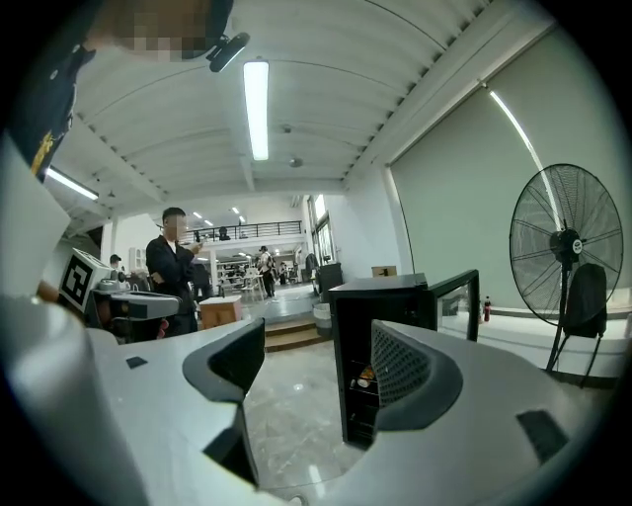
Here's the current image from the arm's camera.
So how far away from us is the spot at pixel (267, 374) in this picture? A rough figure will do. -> 1.3 m
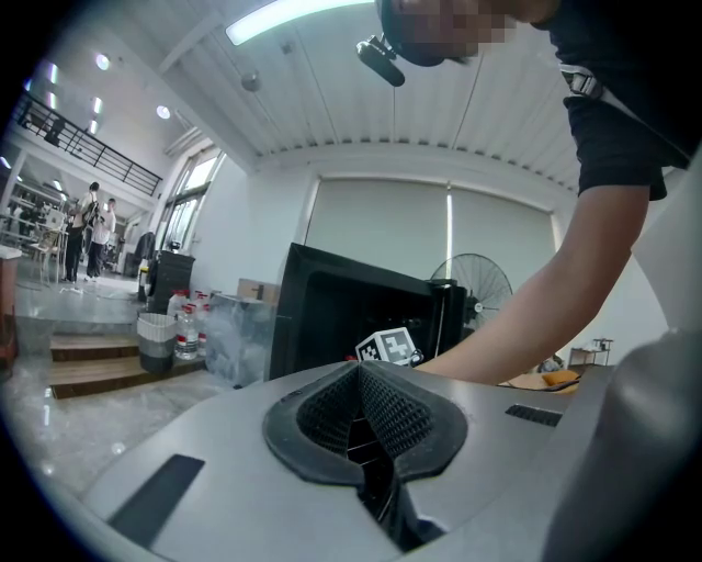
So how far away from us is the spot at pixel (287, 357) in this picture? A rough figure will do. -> 0.2 m
